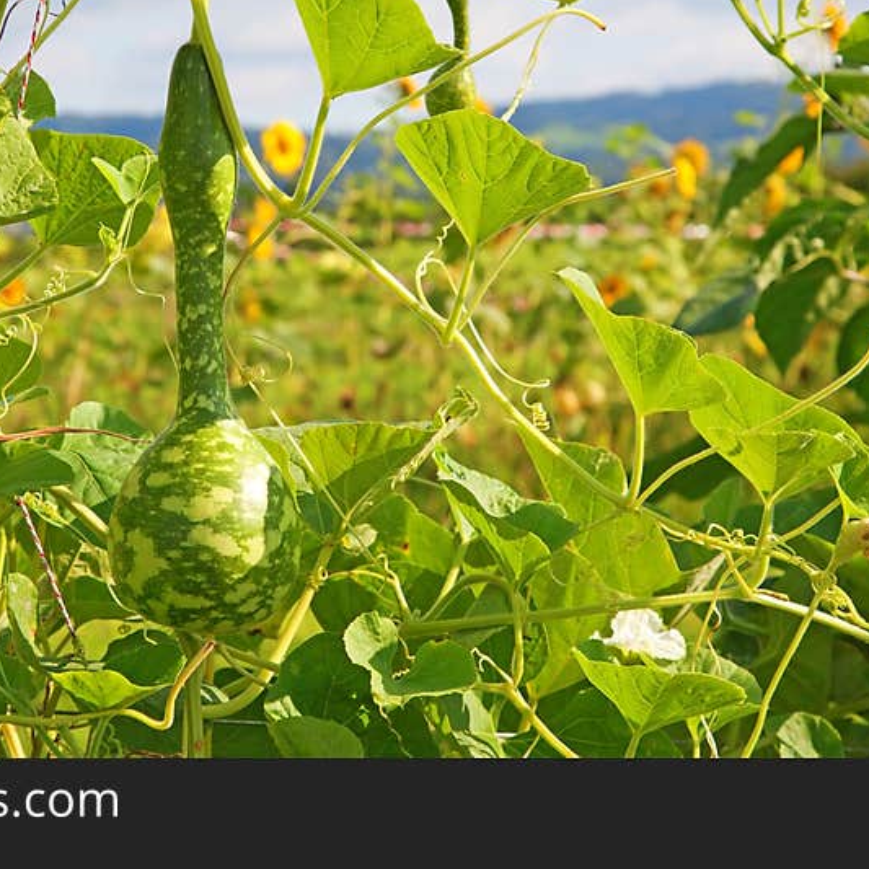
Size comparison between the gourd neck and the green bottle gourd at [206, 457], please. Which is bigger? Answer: the green bottle gourd
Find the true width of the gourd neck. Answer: 0.03 m
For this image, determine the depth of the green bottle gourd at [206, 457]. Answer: 1.26 m
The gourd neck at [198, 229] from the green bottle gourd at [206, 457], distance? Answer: 0.12 m
